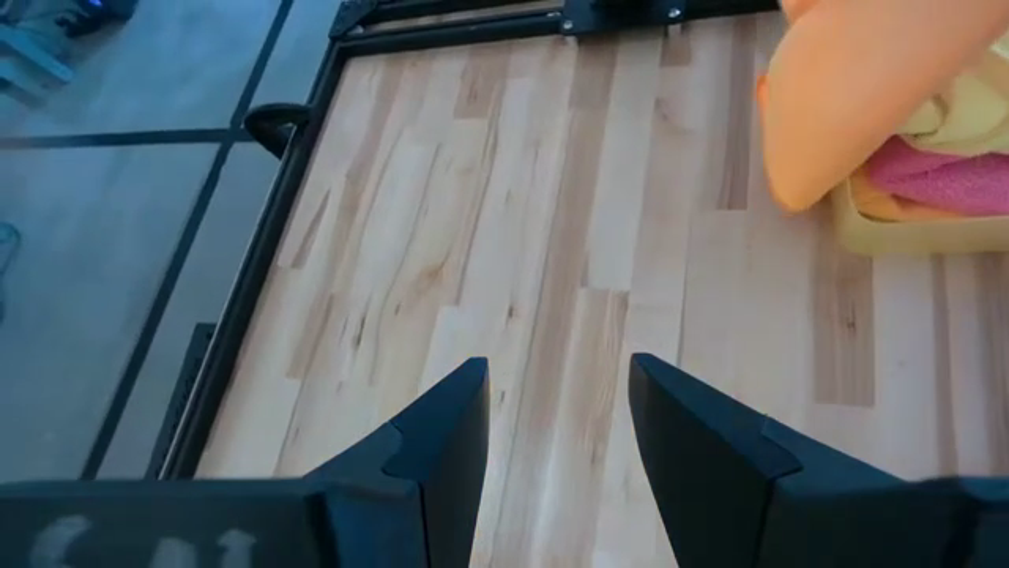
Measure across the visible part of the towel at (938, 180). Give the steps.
Physical size ≈ 3.4 cm
Edges: (934, 207), (942, 155)
Apparent size = sqrt((942 - 934)^2 + (207 - 155)^2) = 53 px
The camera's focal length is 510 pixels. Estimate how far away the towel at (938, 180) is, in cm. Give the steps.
Distance from the camera = focal length * physical size / apparent size = 510 * 3.4 / 53 = 32.7 cm
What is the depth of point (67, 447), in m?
1.80
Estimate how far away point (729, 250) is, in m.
0.42
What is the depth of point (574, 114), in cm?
51.7
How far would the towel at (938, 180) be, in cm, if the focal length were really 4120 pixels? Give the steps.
Distance from the camera = focal length * physical size / apparent size = 4120 * 3.4 / 53 = 264.3 cm
